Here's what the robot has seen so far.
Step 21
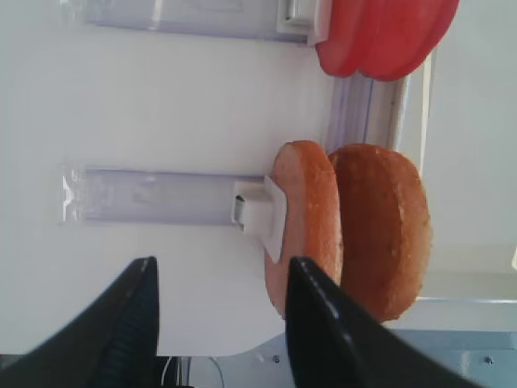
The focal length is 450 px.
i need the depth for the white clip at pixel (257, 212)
approximately 9.9 in

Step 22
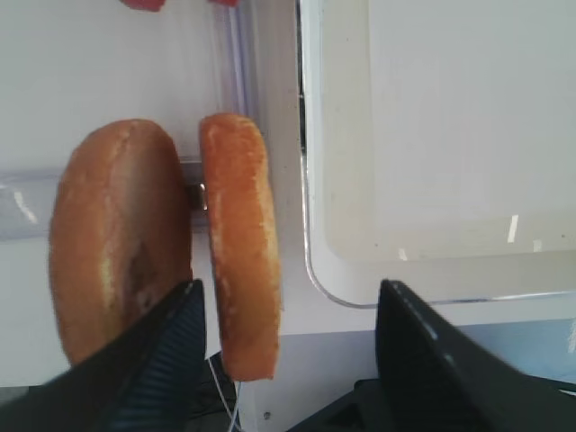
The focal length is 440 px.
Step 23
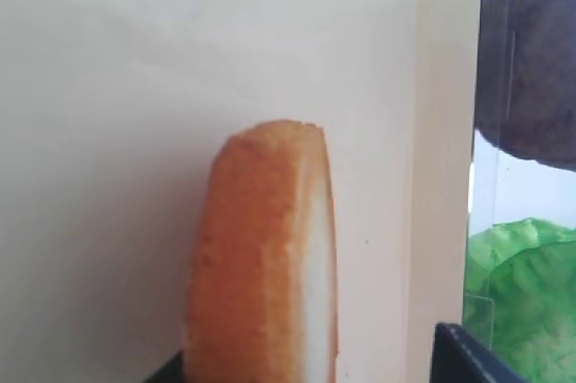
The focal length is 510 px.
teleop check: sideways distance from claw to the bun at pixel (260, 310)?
left 0.5 in

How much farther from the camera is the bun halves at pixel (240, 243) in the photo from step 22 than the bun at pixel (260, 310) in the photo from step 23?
1.4 in

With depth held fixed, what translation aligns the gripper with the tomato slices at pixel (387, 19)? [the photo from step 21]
right 3.1 in / up 2.3 in

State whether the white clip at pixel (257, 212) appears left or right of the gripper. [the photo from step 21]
right

